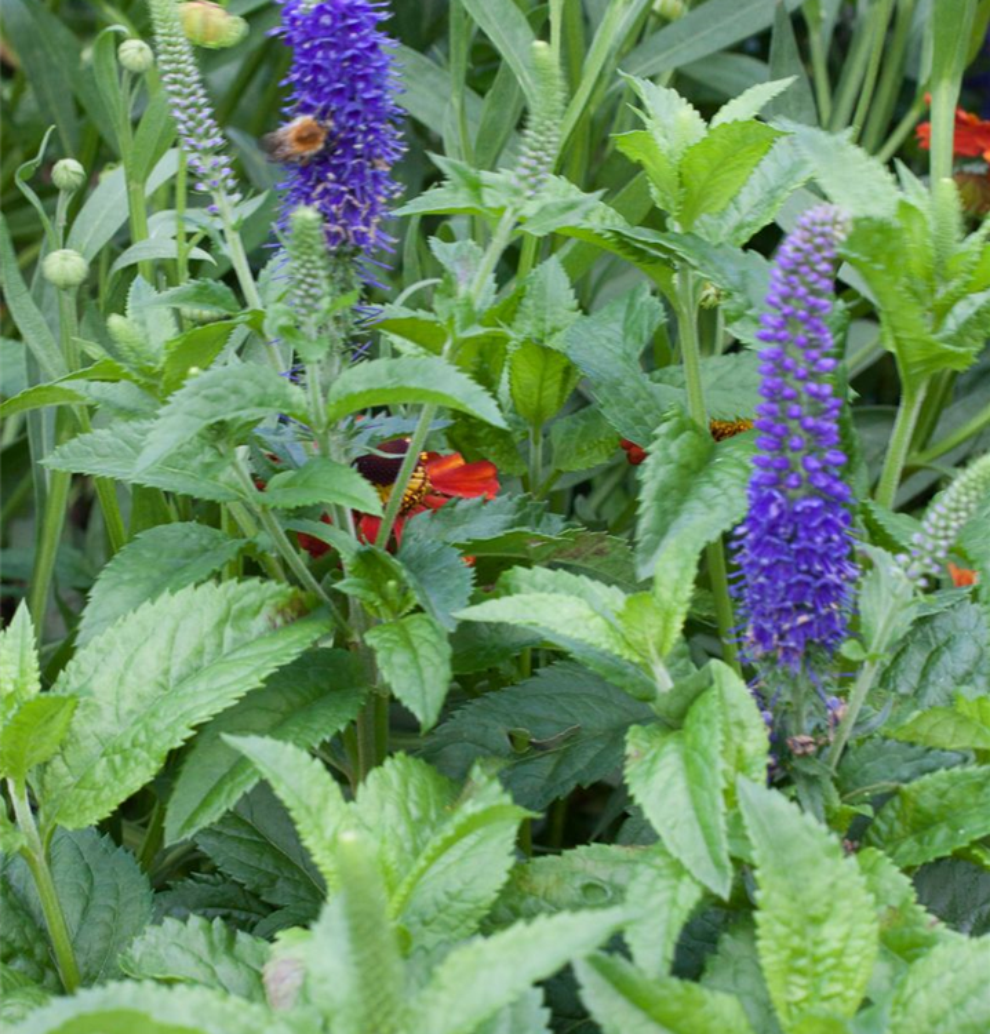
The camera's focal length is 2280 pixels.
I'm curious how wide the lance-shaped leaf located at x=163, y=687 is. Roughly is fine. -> Somewhere near 3 cm.
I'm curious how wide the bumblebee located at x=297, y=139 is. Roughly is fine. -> Somewhere near 1 cm.
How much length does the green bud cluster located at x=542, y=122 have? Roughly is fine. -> Somewhere around 3 cm.
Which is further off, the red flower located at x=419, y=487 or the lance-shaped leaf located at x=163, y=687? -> The red flower.
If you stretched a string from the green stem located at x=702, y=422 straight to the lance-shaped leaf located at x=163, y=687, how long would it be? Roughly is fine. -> They're about 14 cm apart.
